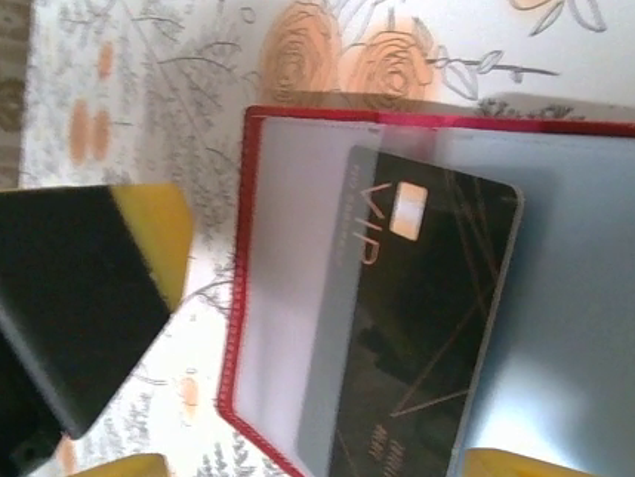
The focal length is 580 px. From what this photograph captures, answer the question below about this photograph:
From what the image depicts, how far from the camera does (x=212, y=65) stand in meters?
0.217

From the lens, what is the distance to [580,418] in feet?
0.343

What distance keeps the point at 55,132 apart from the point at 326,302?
0.985 ft

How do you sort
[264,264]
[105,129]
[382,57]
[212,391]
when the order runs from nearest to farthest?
[382,57]
[264,264]
[212,391]
[105,129]

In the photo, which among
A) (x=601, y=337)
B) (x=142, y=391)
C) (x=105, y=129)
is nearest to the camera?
(x=601, y=337)

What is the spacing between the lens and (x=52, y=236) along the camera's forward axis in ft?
0.409

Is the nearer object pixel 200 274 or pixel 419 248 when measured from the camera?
pixel 419 248

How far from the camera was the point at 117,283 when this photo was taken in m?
0.135

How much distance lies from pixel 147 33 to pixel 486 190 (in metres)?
0.204

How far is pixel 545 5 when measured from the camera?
0.372 feet

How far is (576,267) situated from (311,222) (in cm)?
7.7

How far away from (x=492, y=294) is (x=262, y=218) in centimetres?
9.0

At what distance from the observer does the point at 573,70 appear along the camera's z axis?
4.27 inches

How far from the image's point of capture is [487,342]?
118 mm

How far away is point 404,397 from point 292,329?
4.9 centimetres

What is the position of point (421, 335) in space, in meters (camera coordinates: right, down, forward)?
(0.023, 0.022, 0.129)

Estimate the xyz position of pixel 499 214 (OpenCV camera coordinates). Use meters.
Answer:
(0.036, -0.005, 0.114)

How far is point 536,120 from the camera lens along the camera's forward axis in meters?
0.111

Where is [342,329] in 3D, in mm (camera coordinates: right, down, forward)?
(7, 24, 152)

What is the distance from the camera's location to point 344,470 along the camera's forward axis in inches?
5.91

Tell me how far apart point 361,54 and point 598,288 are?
85 millimetres

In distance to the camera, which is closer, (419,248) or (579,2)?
(579,2)
